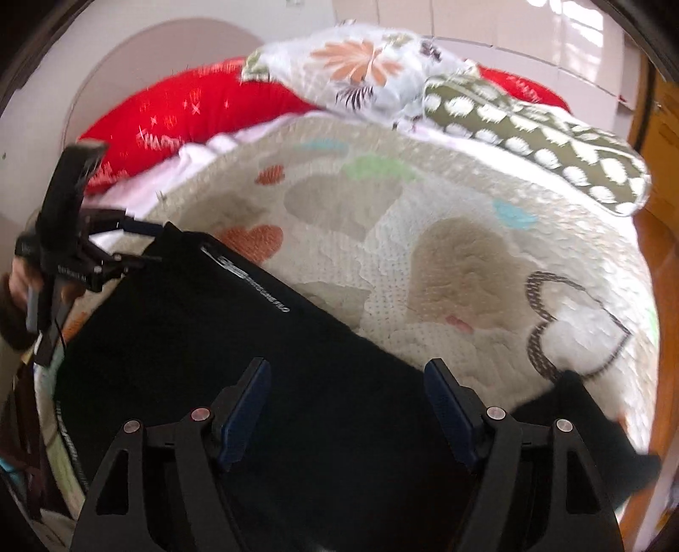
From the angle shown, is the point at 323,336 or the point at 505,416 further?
the point at 323,336

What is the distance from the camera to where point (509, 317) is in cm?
15.9

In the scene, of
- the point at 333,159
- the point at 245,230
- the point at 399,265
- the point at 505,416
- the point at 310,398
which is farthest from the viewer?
the point at 333,159

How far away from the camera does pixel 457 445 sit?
0.073 metres

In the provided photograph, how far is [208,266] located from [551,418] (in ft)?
0.979

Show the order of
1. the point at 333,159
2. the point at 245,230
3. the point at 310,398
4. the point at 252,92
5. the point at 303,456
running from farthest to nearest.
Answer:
1. the point at 252,92
2. the point at 333,159
3. the point at 245,230
4. the point at 310,398
5. the point at 303,456

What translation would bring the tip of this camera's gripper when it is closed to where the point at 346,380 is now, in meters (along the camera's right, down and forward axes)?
(-0.001, 0.017, 0.024)

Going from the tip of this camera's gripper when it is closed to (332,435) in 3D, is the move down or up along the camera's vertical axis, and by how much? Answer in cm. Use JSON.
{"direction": "down", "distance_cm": 4.5}

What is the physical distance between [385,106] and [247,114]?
0.330 metres

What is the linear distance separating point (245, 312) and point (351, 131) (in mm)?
358

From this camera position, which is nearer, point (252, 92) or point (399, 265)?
point (399, 265)

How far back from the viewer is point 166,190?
38.2 cm

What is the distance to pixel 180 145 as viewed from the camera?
506 mm

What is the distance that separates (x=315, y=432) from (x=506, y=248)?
8.17 inches

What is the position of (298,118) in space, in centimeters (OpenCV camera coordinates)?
(-11.1, -40.9, 50.8)

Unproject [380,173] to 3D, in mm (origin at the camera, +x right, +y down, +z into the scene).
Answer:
(40, -138, 279)

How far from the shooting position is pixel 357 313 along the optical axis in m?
0.185

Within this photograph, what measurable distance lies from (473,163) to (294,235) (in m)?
0.260

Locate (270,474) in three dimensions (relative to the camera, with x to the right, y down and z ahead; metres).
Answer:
(-0.045, 0.107, 0.122)

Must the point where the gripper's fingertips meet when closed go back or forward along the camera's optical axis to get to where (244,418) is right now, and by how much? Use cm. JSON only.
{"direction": "back", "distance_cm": 5.0}

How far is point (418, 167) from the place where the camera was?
28.9 centimetres

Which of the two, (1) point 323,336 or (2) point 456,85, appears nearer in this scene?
(1) point 323,336

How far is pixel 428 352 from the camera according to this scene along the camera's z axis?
6.23 inches

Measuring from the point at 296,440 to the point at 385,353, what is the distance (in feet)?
0.252

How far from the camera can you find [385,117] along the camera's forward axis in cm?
39.5

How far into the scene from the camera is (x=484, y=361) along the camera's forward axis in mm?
146

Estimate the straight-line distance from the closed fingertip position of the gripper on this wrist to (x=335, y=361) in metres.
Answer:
0.034
